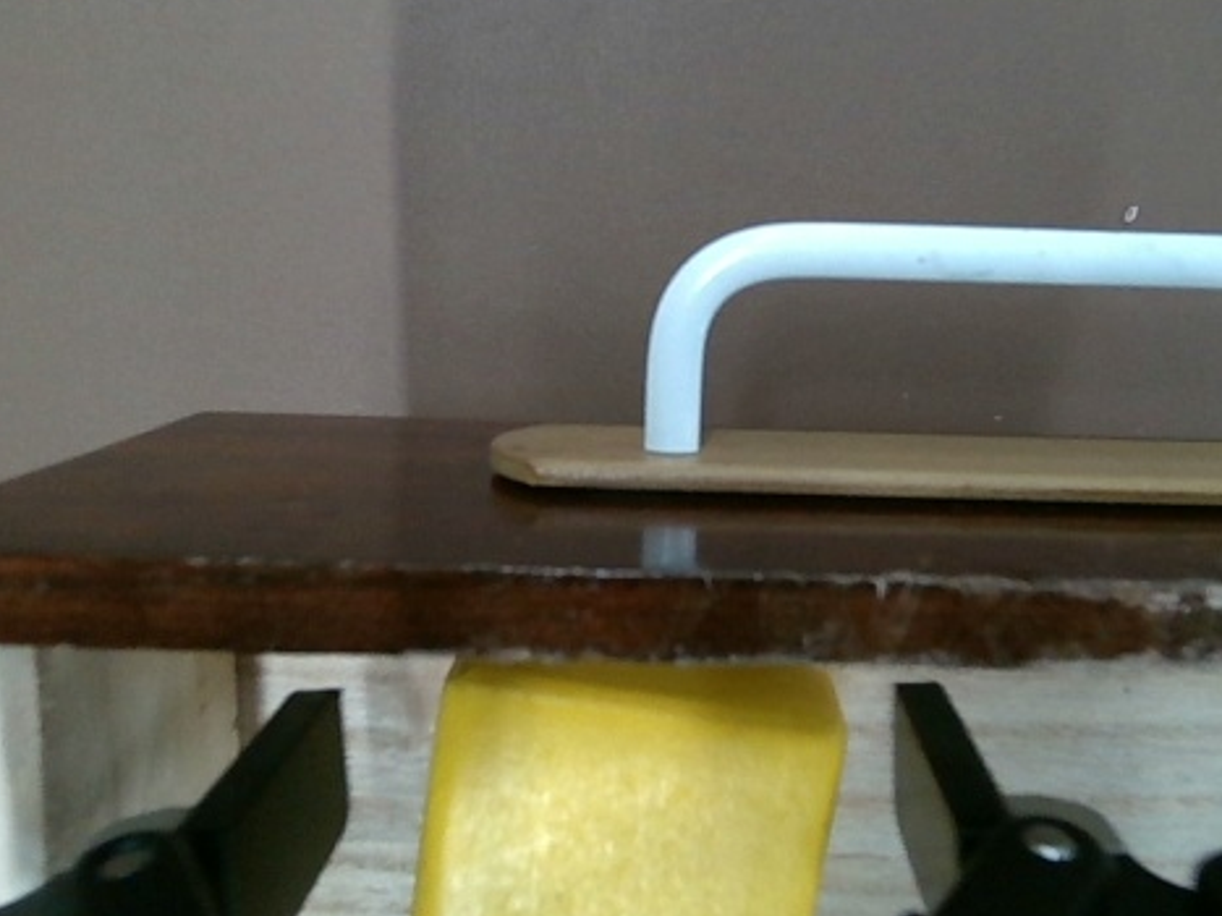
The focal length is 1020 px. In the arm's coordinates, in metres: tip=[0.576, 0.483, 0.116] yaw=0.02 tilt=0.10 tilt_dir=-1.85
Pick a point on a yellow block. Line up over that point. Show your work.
Yellow block: at (631, 810)
Going straight down, the gripper lands at: (620, 710)
Error right in the picture ≈ 0.005 m
Error up in the picture ≈ 0.016 m (measured in the arm's xy plane; from this camera angle, the point appears below the landing spot)
Picture right, in the arm's axes = (cos(yaw), sin(yaw)) = (cos(0.02), sin(0.02)) = (1.000, 0.020)
Picture up, in the arm's axes = (-sin(yaw), cos(yaw)) = (-0.020, 1.000)
Move = error right × picture right + error up × picture up = 0.005 × (1.000, 0.020) + 0.016 × (-0.020, 1.000) = (0.005, 0.016) m
Goal = tip + move = (0.576, 0.483) + (0.005, 0.016) = (0.581, 0.499) m
Distance to move = √(0.005² + 0.016²) = 0.017 m
Lined up already (within 0.02 m)? 0.017 < 0.02, so yes
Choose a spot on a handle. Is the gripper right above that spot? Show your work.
Handle: at (1076, 257)
Going straight down, the gripper lands at: (620, 710)
Error right in the picture ≈ 0.061 m
Error up in the picture ≈ 0.076 m
Picture right, in the arm's axes = (cos(yaw), sin(yaw)) = (cos(0.02), sin(0.02)) = (1.000, 0.020)
Picture up, in the arm's axes = (-sin(yaw), cos(yaw)) = (-0.020, 1.000)
Move = error right × picture right + error up × picture up = 0.061 × (1.000, 0.020) + 0.076 × (-0.020, 1.000) = (0.059, 0.077) m
Goal = tip + move = (0.576, 0.483) + (0.059, 0.077) = (0.635, 0.560) m
Distance to move = √(0.059² + 0.077²) = 0.097 m
Lined up (within 0.02 m)? 0.097 ≥ 0.02, so no
